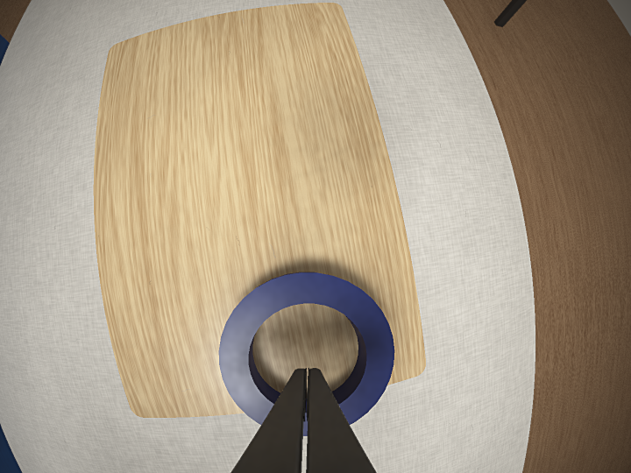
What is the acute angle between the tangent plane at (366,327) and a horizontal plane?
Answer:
0°.
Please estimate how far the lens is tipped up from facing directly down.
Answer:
8°.
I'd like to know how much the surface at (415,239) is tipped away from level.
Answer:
0°.
